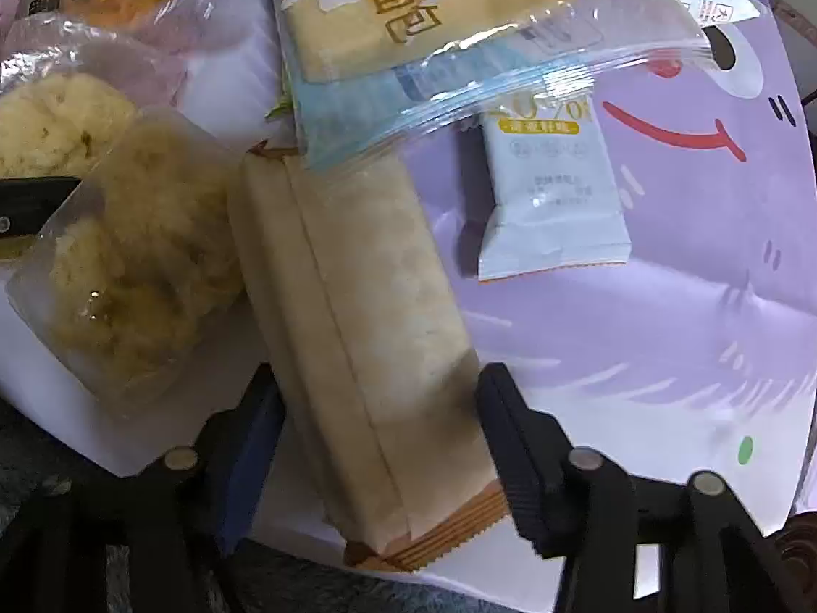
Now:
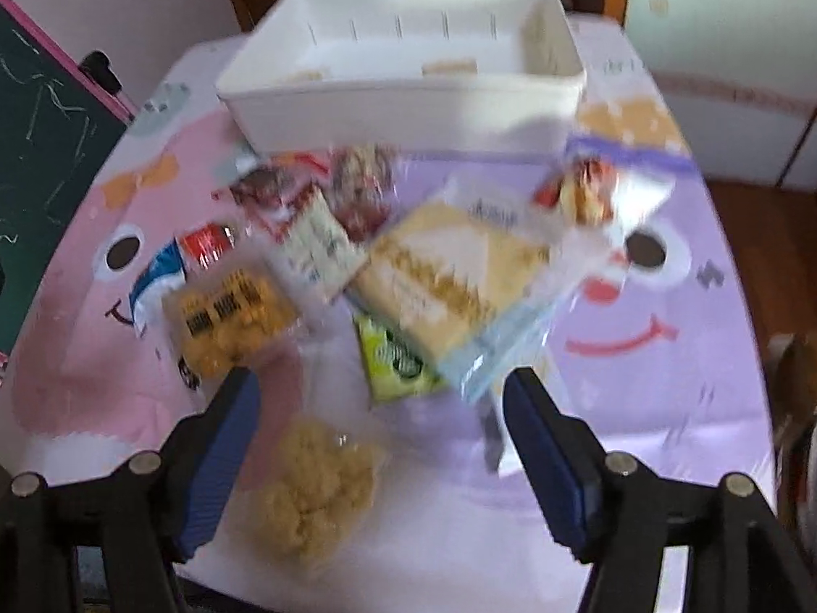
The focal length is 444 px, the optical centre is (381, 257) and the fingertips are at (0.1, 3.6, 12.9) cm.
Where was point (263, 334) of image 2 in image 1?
[117, 16]
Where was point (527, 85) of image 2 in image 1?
out of view
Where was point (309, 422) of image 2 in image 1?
[160, 125]
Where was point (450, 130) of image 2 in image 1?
out of view
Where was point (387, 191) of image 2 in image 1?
out of view
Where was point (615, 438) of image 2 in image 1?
[660, 267]
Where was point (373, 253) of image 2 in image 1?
out of view
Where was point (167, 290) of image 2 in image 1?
out of view
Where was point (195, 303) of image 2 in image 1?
out of view
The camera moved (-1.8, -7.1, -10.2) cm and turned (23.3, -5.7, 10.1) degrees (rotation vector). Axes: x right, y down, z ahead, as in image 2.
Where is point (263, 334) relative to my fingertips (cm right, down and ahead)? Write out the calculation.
Match in image 1: (117, 16)
Lens distortion: too large to triangulate
Estimated depth ≈ 26.8 cm
Right of the camera ≈ -7.4 cm
Down from the camera ≈ 4.8 cm
Offset = (right, down, depth) - fingertips = (-7.4, 4.8, 26.8) - (0.1, 3.6, 12.9) = (-7.5, 1.2, 13.9) cm
Would closing now pinch that exact spot? no
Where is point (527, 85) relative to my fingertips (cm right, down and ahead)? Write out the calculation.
Match in image 1: out of view, so can't triangulate
Estimated depth ≈ 29.3 cm
Right of the camera ≈ 10.6 cm
Down from the camera ≈ -12.6 cm
Offset = (right, down, depth) - fingertips = (10.6, -12.6, 29.3) - (0.1, 3.6, 12.9) = (10.5, -16.2, 16.4) cm
Would closing now pinch that exact spot? no
